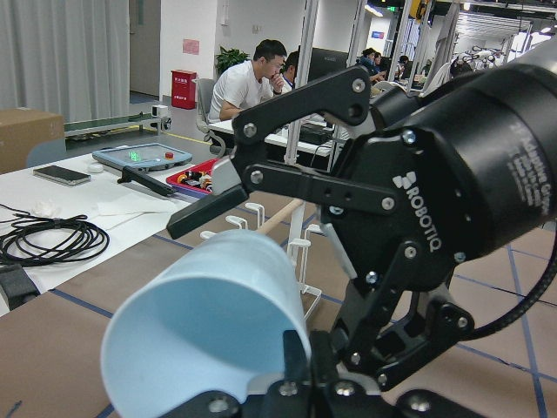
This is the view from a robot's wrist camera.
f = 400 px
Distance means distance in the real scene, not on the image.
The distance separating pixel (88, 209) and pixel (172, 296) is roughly 39.6 inches.
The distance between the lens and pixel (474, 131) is 6.5 inches.
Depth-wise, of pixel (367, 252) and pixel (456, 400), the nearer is pixel (367, 252).
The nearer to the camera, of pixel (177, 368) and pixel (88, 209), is pixel (177, 368).
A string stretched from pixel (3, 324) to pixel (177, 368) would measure 20.3 inches.
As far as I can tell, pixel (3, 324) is 21.9 inches from the camera.
